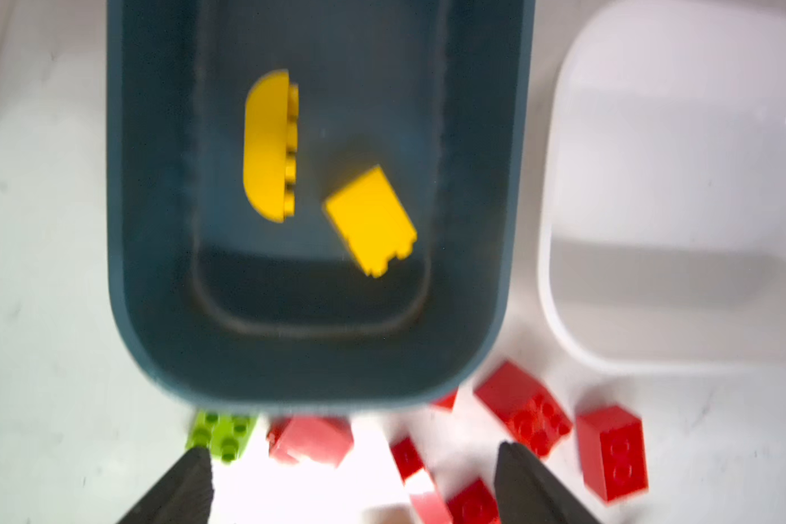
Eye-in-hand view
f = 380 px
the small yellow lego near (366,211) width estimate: 33 millimetres
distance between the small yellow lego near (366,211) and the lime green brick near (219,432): 140 millimetres
